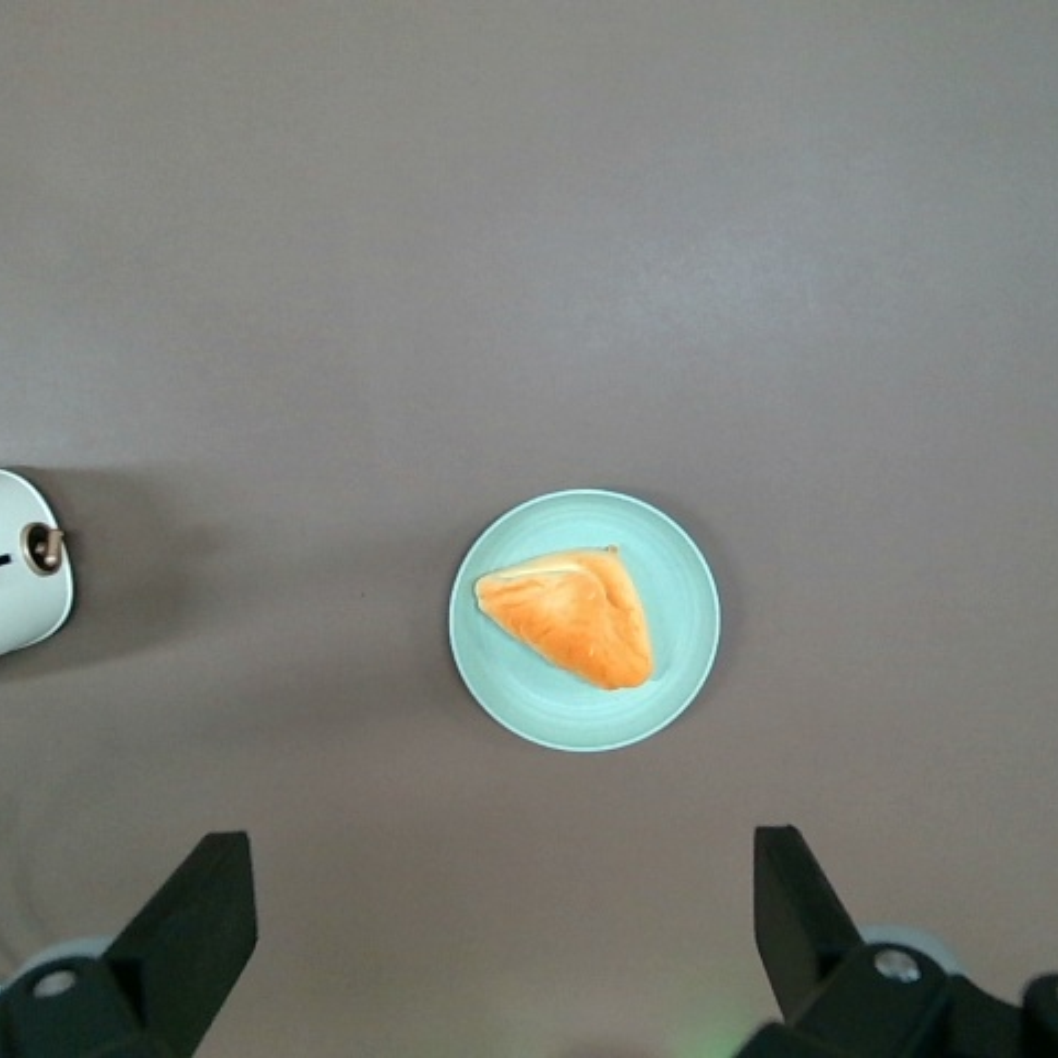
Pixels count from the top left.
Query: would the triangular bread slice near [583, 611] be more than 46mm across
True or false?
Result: True.
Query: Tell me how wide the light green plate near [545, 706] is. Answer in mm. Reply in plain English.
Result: Around 200mm, I'd say.
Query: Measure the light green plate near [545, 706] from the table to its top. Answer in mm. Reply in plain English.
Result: Its top is 15mm up.
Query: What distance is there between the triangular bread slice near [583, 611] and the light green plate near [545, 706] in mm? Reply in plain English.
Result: Close to 93mm.
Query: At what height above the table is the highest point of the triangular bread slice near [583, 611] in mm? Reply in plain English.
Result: It reaches 44mm.
